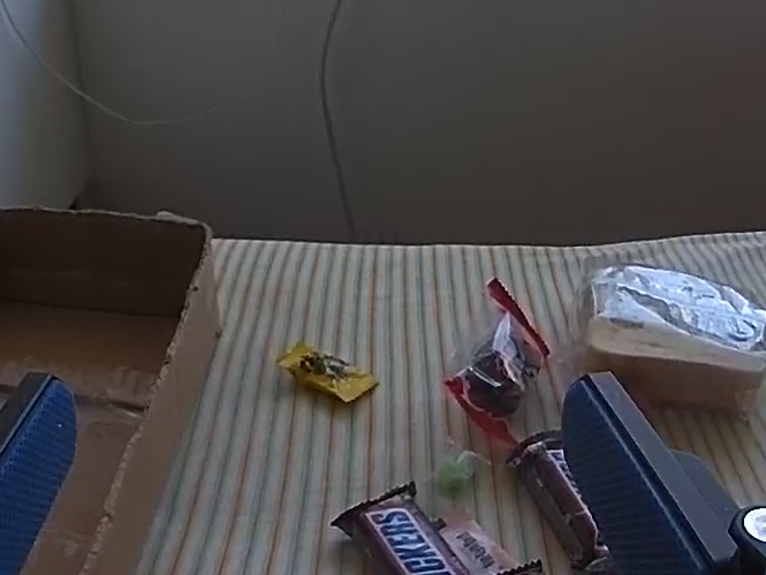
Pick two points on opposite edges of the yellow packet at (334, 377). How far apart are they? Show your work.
Physical size: about 4.9 cm
Endpoints: (281, 354), (368, 392)
Apparent size = sqrt((368 - 281)^2 + (392 - 354)^2) = 95 px
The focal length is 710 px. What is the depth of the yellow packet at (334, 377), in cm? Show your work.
Distance = focal length * physical size / apparent size = 710 * 4.9 / 95 = 36.6 cm
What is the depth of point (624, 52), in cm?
74.5
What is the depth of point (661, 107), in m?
0.772
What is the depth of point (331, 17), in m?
0.743
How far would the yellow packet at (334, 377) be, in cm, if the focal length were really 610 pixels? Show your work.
Distance = focal length * physical size / apparent size = 610 * 4.9 / 95 = 31.5 cm
